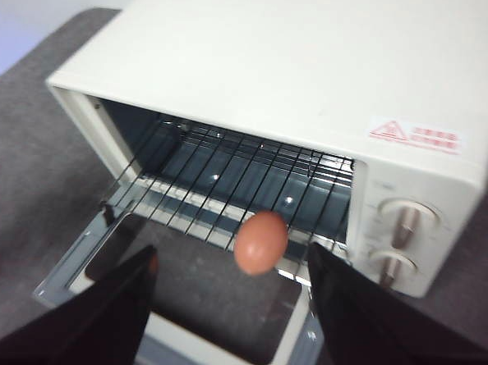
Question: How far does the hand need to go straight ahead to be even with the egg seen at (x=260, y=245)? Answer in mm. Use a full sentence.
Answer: Depth-wise, along the approach, the egg seen at (x=260, y=245) lies in front of the fingers by 173 millimeters.

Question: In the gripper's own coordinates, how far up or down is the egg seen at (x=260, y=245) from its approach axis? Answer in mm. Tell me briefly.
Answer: It's 110 millimeters down in the gripper's frame.

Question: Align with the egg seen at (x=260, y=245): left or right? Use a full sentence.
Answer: Relative to the end effector, the egg seen at (x=260, y=245) falls on the right.

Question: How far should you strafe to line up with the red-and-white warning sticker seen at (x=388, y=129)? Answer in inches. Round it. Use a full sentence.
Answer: Centering the tool tip on the red-and-white warning sticker seen at (x=388, y=129) calls for a sideways translation of 4 inches to the right.

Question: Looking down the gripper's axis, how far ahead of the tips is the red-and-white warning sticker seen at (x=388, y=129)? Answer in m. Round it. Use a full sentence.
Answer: Counting only the direction the gripper points, the red-and-white warning sticker seen at (x=388, y=129) is ahead of the jaw tips by 0.12 meters.

